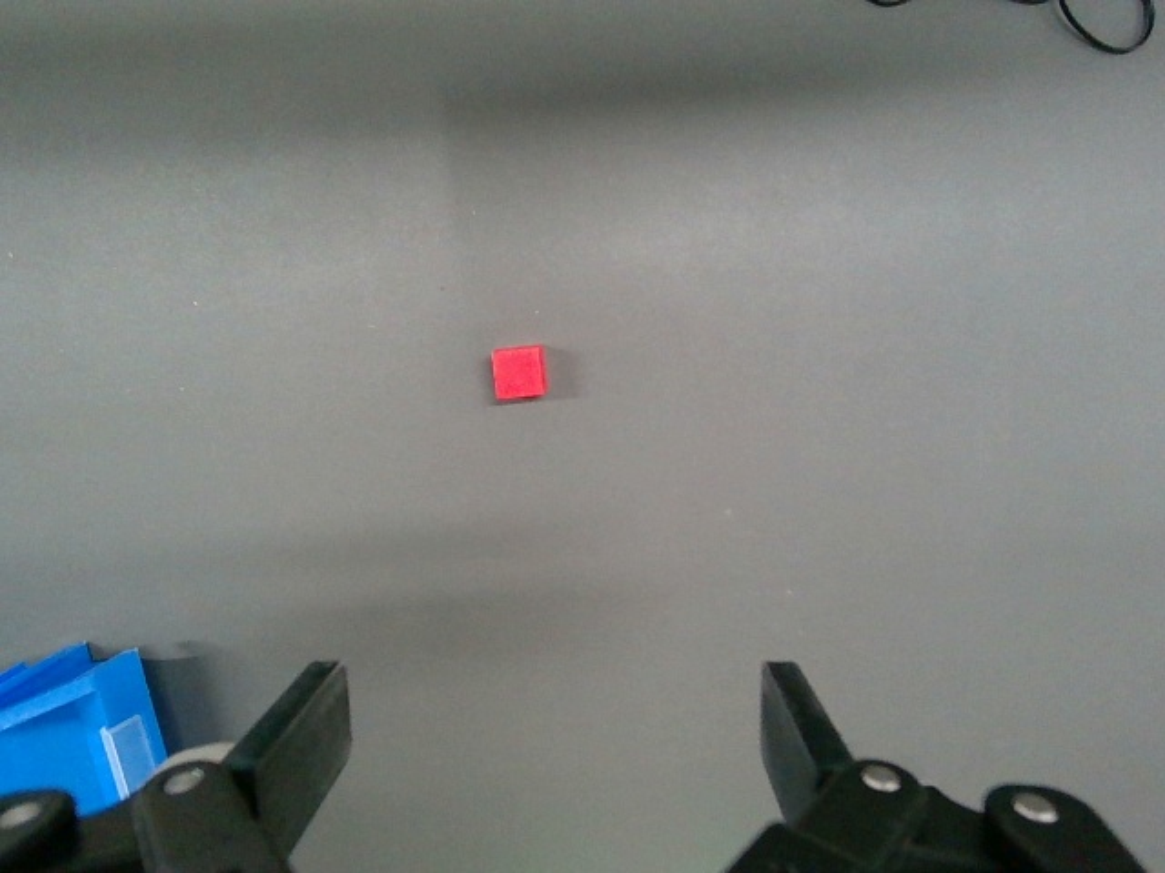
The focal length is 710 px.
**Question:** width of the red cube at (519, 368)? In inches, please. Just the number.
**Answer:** 1.5

